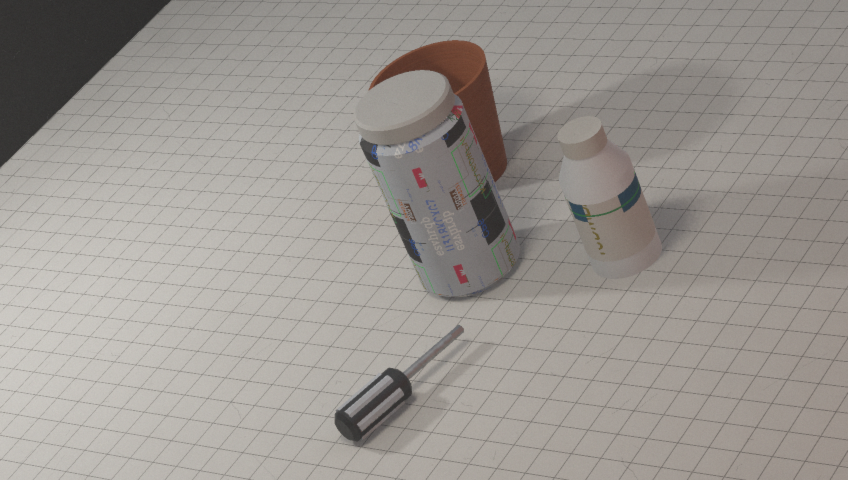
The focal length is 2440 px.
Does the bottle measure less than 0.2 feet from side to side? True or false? True.
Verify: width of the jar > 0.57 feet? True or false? False.
